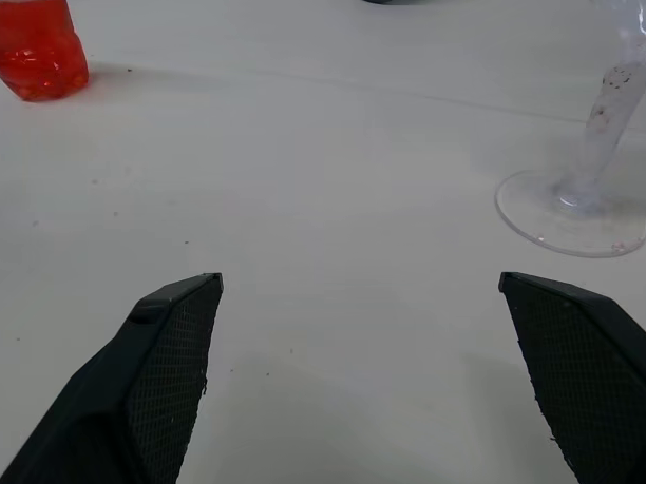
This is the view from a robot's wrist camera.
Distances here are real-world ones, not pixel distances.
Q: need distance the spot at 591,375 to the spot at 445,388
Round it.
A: 6 cm
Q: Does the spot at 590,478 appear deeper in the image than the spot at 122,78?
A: Nope
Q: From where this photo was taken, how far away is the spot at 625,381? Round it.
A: 6 cm
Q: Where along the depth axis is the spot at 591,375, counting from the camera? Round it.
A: 7 cm
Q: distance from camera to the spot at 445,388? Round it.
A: 13 cm
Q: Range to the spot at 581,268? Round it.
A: 20 cm
